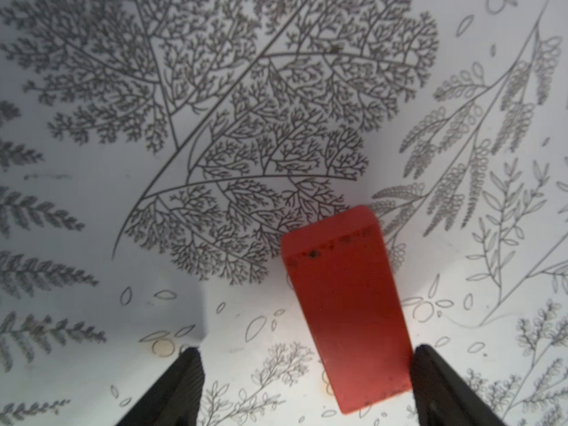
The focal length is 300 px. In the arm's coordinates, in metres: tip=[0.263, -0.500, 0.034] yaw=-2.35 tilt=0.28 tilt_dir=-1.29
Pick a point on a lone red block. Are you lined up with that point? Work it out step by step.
Lone red block: at (349, 308)
Spot straight below the gripper: (299, 332)
Gap right in the image ≈ 0.012 m
Gap up in the image ≈ 0.019 m
Image right, in the arm's axes = (cos(yaw), sin(yaw)) = (cos(-2.35), sin(-2.35)) = (-0.703, -0.711)
Image up, in the arm's axes = (-sin(yaw), cos(yaw)) = (0.711, -0.703)
Move = gap right × image right + gap up × image up = 0.012 × (-0.703, -0.711) + 0.019 × (0.711, -0.703) = (0.005, -0.022) m
Goal = tip + move = (0.263, -0.500) + (0.005, -0.022) = (0.268, -0.522) m
Length of the move = √(0.005² + (-0.022)²) = 0.023 m
Lined up (within 0.02 m)? 0.023 ≥ 0.02, so no
